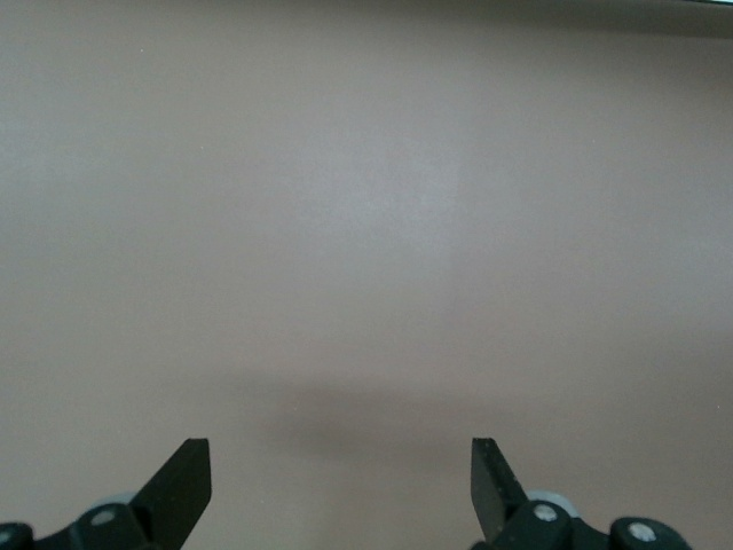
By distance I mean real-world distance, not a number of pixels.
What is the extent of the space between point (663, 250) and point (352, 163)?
1.526 ft

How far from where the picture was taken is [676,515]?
2.101 feet

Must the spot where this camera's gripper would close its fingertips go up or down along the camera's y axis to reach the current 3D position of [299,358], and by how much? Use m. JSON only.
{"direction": "down", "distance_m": 0.053}

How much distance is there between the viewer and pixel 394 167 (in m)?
0.643

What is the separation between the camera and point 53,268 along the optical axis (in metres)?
0.664

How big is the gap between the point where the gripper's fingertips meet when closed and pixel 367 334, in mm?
486

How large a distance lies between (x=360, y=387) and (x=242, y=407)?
0.179m

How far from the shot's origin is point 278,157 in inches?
25.54

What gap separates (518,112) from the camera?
0.634m

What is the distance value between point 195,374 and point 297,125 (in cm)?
39.8

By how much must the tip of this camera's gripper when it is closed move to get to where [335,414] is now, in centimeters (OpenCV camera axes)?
(-4.1, 13.6, 49.1)

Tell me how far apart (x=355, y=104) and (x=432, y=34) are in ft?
0.487

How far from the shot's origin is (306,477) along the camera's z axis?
65.9cm

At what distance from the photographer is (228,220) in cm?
65.4

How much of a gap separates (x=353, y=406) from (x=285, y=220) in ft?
0.952

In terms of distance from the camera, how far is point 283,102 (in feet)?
2.119

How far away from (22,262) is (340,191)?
49.5 centimetres

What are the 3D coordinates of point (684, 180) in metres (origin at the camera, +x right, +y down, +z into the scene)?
(0.449, -0.142, 0.628)

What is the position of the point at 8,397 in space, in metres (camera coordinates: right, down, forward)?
(-0.552, 0.179, 0.672)

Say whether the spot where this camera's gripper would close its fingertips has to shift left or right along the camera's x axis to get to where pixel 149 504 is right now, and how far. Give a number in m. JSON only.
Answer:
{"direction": "left", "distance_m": 0.047}

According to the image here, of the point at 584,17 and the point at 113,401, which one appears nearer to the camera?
the point at 584,17

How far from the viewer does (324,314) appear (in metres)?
0.651

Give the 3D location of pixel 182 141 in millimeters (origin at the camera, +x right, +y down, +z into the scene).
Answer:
(-277, -205, 653)
